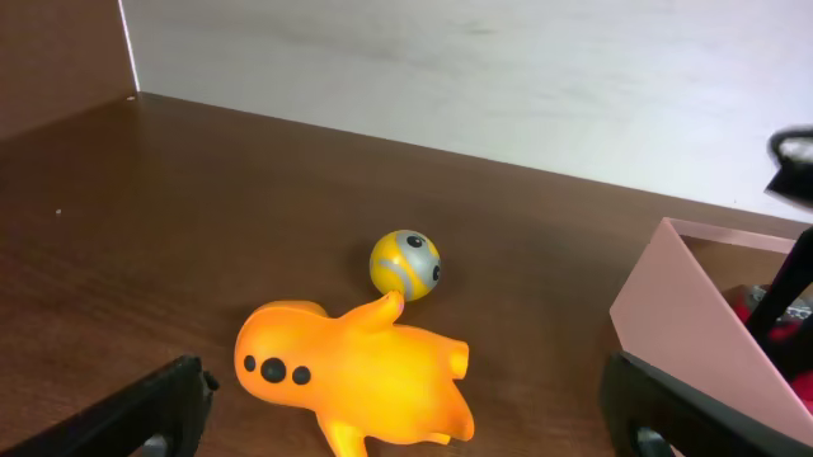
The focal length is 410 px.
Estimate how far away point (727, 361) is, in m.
0.205
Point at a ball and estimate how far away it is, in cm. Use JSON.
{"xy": [404, 259], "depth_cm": 30.6}
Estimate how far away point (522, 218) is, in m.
0.478
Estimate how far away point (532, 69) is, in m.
0.534
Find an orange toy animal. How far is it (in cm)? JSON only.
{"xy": [360, 368], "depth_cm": 21.4}
